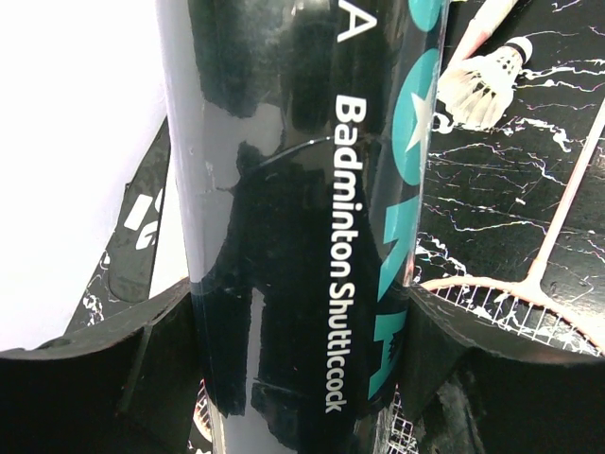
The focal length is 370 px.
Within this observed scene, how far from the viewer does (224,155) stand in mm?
80

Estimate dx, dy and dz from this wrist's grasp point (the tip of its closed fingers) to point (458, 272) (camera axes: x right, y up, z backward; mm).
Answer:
(136, -17, -169)

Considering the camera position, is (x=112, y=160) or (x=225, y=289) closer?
(x=225, y=289)

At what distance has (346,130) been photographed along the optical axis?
0.077 metres

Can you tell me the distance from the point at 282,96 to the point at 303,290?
43 millimetres

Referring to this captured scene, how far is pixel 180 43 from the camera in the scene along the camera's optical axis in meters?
0.077

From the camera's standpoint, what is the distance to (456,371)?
0.267 feet

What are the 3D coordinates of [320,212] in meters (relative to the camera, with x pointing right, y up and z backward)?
(0.004, 0.004, -0.082)

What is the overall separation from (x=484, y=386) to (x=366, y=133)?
55mm

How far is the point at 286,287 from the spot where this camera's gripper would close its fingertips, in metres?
0.063

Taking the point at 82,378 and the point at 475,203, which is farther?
the point at 475,203

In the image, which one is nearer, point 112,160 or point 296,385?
point 296,385

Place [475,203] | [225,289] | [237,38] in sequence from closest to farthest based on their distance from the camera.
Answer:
[237,38], [225,289], [475,203]

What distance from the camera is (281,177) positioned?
7.9 cm

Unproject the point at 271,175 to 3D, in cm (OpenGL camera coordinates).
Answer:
(-0.7, 1.2, -7.9)

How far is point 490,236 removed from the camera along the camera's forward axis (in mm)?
313

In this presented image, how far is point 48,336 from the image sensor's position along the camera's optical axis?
63.9 centimetres

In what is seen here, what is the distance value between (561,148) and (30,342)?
79.1cm

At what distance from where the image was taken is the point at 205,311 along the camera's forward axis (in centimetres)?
9.8

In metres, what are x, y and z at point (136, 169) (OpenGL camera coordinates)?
(-0.307, 0.111, -0.672)

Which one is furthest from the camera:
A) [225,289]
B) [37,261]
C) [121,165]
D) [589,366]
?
[121,165]

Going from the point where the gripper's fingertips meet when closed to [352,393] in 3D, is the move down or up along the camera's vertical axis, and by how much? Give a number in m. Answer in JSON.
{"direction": "down", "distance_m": 0.024}

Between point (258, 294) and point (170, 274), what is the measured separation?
43.7 centimetres

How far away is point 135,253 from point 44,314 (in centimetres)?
21.3

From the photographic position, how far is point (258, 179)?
0.260ft

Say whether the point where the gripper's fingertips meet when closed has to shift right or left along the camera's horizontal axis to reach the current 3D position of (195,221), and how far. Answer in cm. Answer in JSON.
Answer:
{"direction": "left", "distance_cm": 2.5}

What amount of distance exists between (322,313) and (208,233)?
0.034 m
